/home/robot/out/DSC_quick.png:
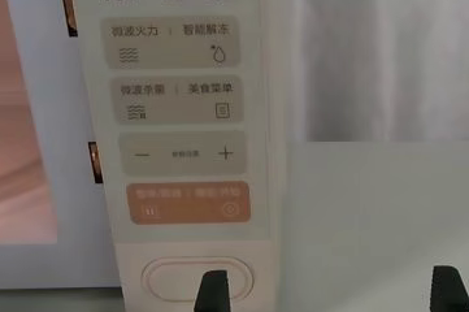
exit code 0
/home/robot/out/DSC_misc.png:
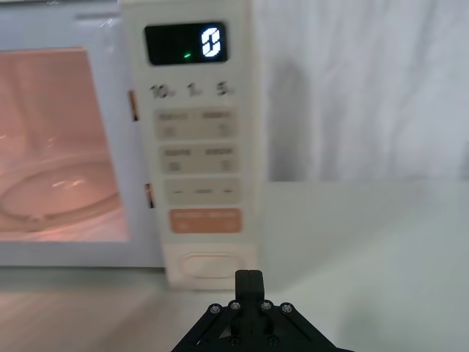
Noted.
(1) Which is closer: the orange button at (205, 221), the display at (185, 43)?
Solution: the display
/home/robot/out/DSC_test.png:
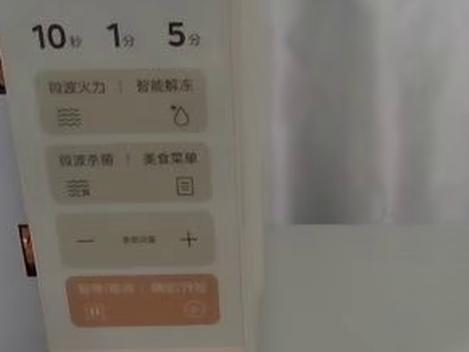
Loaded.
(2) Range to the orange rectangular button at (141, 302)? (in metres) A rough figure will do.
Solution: about 0.25 m
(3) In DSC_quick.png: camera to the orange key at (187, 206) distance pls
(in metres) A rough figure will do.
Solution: about 0.25 m
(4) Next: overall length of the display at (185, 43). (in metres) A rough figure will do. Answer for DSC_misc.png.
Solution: about 0.05 m
